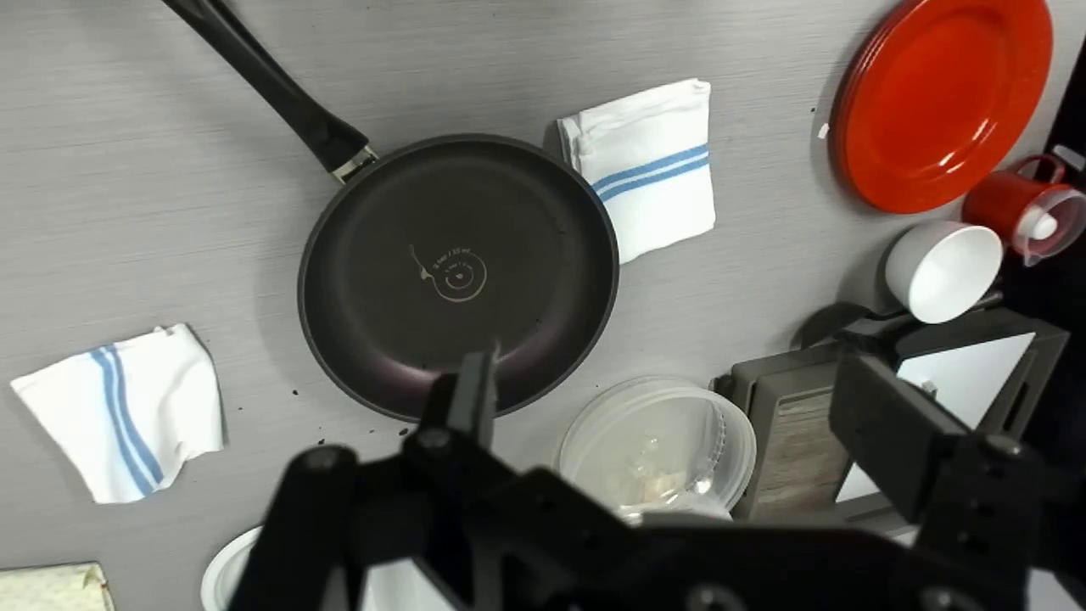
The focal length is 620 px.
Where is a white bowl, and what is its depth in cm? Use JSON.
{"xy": [943, 271], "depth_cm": 73.8}
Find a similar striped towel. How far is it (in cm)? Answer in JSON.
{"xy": [652, 177], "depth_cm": 62.4}
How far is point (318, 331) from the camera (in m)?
0.581
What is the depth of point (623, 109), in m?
0.587
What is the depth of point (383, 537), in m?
0.110
